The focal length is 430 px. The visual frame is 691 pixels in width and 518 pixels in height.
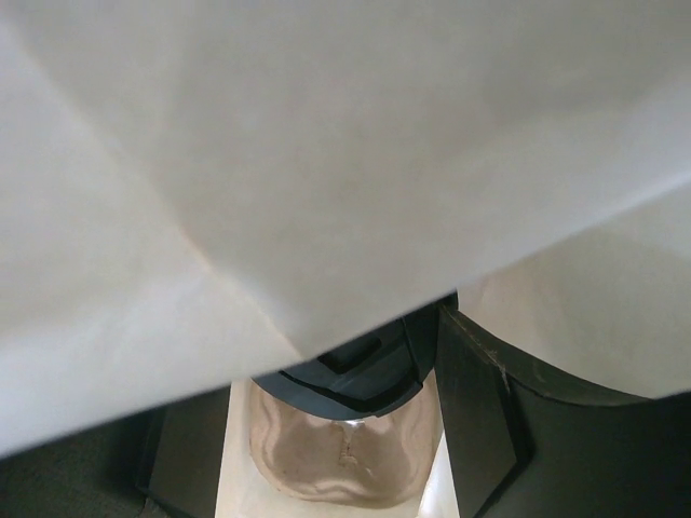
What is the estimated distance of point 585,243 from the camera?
8.00 inches

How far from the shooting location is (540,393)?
71 millimetres

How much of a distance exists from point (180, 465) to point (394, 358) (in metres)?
0.07

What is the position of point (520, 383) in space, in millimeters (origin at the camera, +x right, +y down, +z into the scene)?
(32, 23, 78)

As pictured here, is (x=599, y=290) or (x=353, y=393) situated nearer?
(x=353, y=393)

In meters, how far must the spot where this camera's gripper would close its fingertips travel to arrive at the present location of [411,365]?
0.03

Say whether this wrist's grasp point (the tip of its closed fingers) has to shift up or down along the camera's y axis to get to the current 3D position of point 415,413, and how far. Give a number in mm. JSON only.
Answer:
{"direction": "down", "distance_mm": 74}

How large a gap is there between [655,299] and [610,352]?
3.4 cm

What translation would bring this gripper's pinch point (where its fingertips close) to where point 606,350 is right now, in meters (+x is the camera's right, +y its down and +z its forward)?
(0.135, 0.027, 0.064)

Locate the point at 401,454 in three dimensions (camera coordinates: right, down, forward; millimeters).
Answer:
(34, 120, 262)

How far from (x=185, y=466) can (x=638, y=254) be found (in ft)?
0.68

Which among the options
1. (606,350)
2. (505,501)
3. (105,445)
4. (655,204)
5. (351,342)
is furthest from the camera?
(606,350)

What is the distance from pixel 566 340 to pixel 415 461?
0.12m

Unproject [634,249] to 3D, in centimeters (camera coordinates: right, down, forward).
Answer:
(13.4, -0.5, 19.6)

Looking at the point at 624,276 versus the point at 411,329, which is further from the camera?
the point at 624,276

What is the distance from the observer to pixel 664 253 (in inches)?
7.55

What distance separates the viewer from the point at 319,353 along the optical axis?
0.473 feet

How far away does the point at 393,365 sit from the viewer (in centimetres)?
14.3

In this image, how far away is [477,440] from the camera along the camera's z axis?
0.319 ft

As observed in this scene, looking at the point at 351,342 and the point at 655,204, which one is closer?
the point at 351,342

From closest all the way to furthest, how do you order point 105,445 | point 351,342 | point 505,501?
point 105,445 → point 505,501 → point 351,342

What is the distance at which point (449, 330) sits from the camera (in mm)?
122

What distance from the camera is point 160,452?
0.08 m

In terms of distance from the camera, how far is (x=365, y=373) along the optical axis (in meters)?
0.14

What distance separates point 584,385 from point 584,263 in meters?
0.15

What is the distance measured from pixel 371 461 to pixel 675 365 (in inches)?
6.94

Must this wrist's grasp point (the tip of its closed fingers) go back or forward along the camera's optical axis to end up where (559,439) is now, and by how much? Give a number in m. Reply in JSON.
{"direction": "back", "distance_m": 0.088}
